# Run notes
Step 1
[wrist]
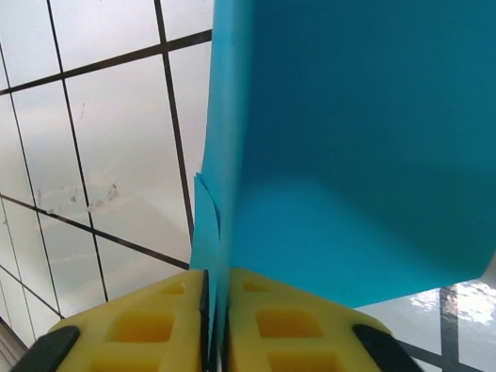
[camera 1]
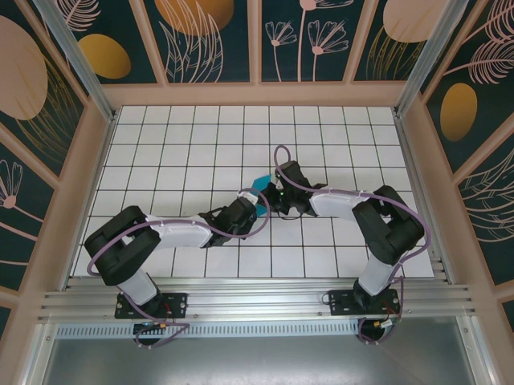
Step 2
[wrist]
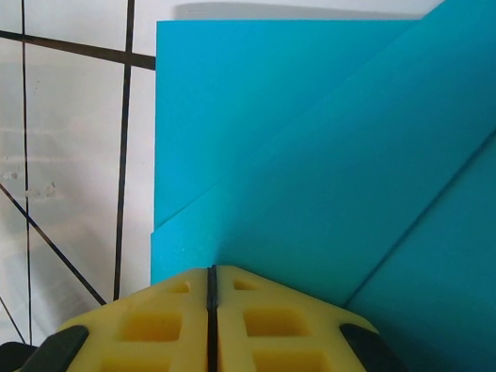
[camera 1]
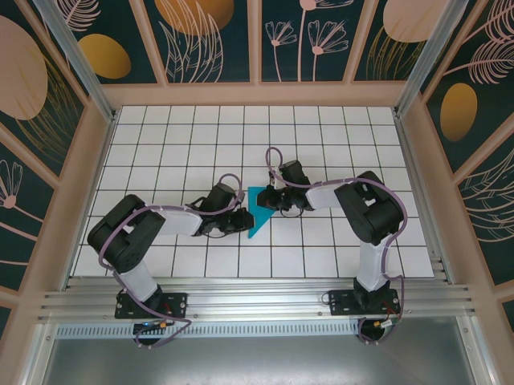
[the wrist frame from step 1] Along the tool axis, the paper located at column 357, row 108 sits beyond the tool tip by 2.4 centimeters.
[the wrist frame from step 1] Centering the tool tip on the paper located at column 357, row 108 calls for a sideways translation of 3.8 centimeters right.
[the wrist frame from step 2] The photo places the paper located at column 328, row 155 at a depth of 7.0 centimeters.
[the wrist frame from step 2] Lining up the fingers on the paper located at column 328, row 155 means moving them 2.1 centimeters right and 4.0 centimeters up.
